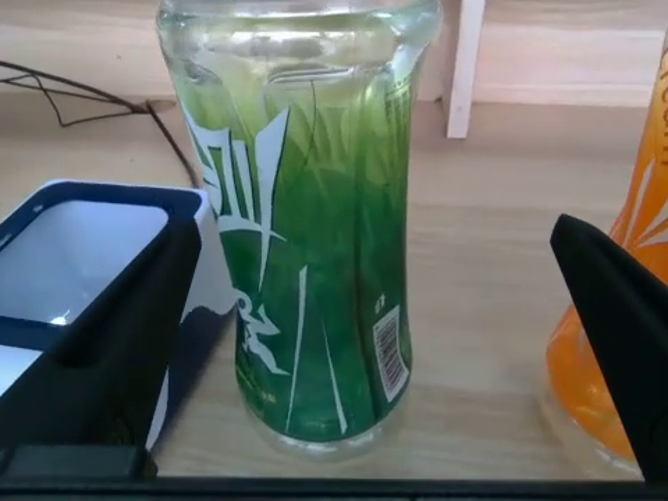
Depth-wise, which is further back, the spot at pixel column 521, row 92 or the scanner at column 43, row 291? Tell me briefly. the spot at pixel column 521, row 92
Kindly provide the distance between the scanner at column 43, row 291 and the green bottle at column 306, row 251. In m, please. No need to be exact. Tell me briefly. About 0.12 m.
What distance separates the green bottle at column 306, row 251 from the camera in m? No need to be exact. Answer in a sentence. It's 0.12 m away.
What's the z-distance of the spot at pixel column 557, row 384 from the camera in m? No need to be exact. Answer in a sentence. Its depth is about 0.17 m.
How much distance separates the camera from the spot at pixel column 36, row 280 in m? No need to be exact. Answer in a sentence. It's about 0.18 m away.
